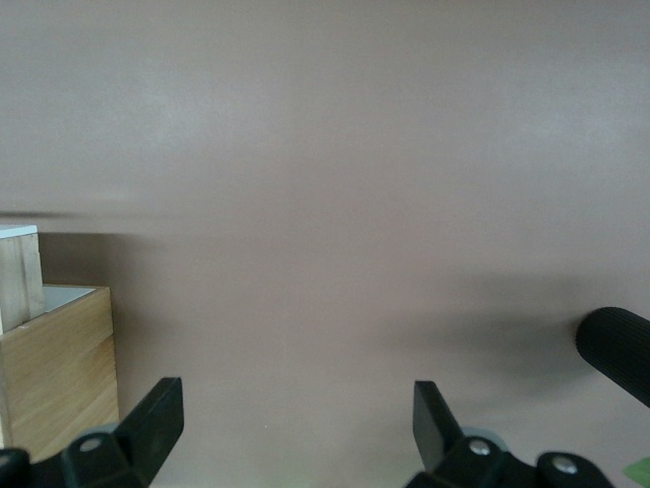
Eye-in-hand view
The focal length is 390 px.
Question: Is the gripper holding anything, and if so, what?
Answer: No, there is nothing between its fingers.

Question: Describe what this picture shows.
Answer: Two black gripper fingers reach in from the bottom edge over a plain pinkish-grey surface, with light wooden box-like objects at the left and a dark, round-ended object at the right.

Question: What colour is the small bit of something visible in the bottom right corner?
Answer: It is green.

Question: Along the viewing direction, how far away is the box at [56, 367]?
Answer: 47.4 cm

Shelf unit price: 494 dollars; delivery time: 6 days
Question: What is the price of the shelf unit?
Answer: The shelf unit costs 494 dollars.

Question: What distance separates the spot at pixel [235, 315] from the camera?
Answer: 58.8 cm

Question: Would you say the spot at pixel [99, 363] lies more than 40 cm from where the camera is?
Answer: Yes

